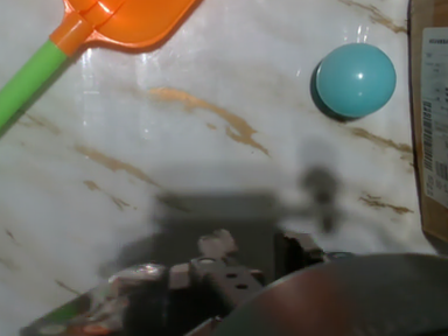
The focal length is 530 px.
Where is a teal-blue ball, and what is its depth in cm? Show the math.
Position in the image: (356, 74)
Edge pixels: (328, 107), (383, 52)
Size in pixels = √((383 − 328)² + (107 − 52)²) = 78 px
True size ≈ 5.5 cm
Depth = focal length × true size ÷ size in pixels = 530 × 5.5 ÷ 78 = 37.4 cm
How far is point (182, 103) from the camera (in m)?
0.426
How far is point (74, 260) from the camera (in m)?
0.432
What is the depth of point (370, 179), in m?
0.433
